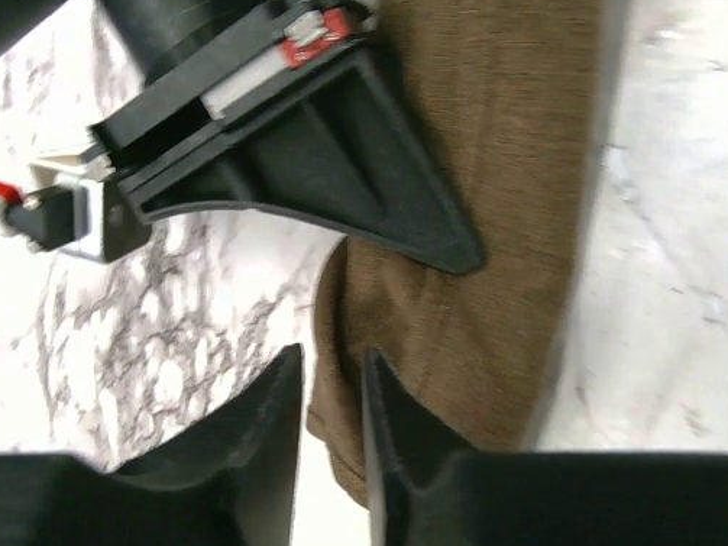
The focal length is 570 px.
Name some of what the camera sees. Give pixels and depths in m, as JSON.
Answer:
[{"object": "napkin", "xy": [498, 152], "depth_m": 0.186}]

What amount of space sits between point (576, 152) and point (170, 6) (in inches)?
5.22

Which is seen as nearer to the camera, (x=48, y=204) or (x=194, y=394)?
(x=48, y=204)

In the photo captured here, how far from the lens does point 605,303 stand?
0.189 meters

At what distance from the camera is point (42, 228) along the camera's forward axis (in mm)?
216

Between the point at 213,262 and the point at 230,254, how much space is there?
1.4cm

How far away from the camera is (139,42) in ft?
0.586

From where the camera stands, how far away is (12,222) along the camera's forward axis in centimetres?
21.7

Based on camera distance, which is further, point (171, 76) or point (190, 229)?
point (190, 229)

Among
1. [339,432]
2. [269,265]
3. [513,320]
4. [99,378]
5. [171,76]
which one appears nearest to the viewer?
[171,76]

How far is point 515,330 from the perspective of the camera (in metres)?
0.194

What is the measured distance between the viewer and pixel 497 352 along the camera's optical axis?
0.197 m

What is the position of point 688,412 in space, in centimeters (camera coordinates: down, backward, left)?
(4.4, -17.7, -10.2)

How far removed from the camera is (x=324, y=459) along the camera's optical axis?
10.30 inches

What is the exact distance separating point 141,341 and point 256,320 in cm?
10.0

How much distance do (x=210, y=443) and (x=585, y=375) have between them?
0.149 meters

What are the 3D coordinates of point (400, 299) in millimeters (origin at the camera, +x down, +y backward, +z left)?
(10, -214, -14)

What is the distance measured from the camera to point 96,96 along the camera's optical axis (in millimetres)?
352
